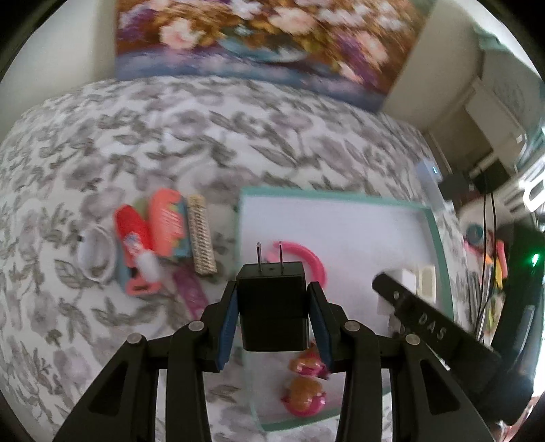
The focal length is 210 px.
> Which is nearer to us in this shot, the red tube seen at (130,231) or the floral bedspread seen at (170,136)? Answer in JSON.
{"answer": "red tube"}
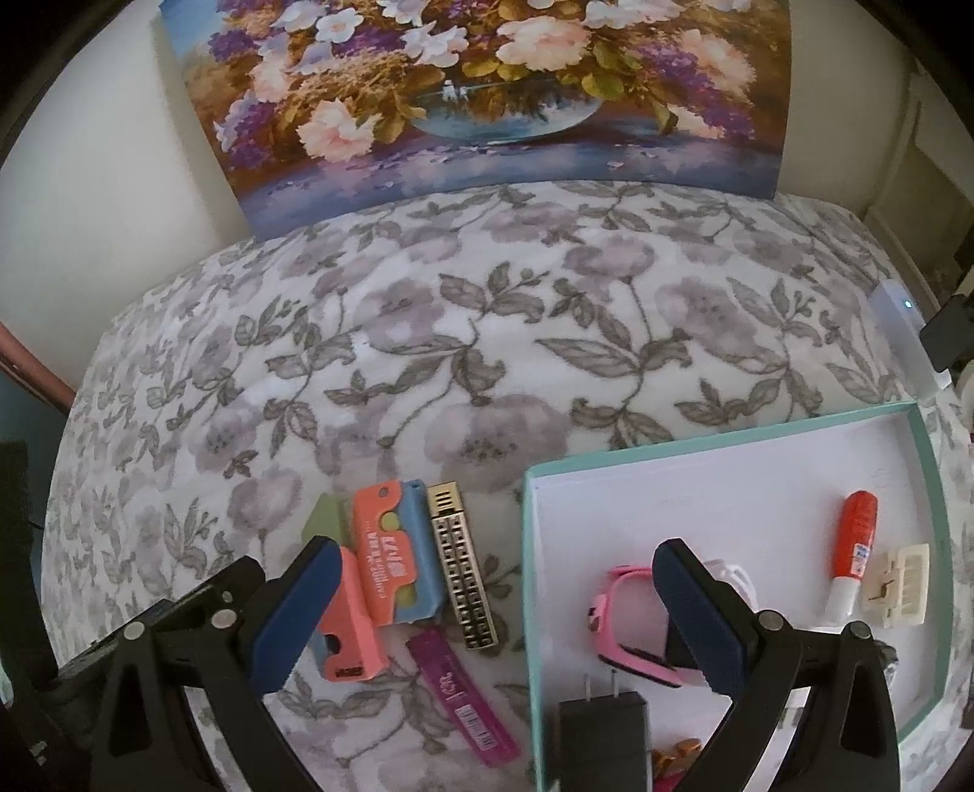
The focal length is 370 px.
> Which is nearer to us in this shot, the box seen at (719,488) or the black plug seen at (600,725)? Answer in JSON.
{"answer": "black plug"}
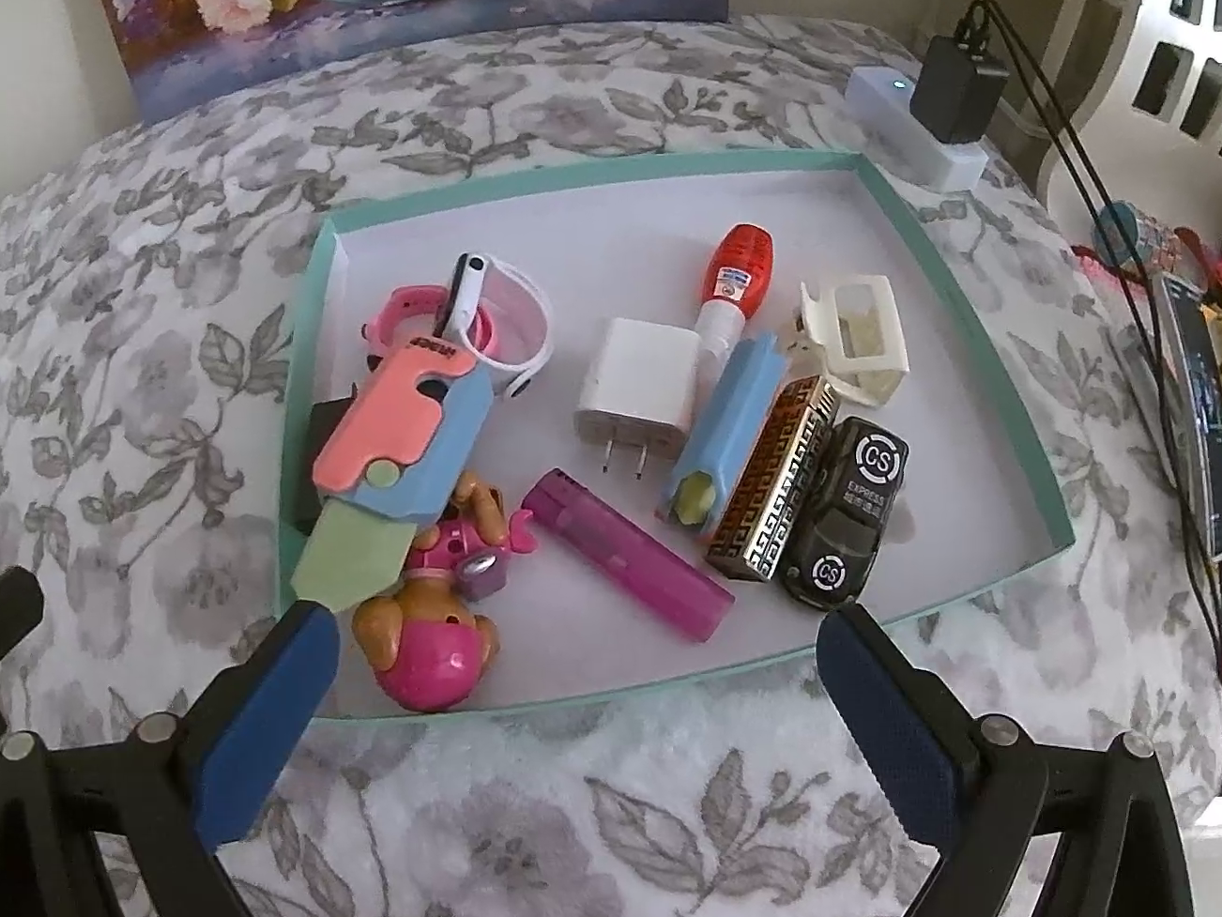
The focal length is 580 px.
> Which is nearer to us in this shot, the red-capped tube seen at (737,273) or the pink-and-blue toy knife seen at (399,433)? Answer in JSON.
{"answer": "pink-and-blue toy knife"}
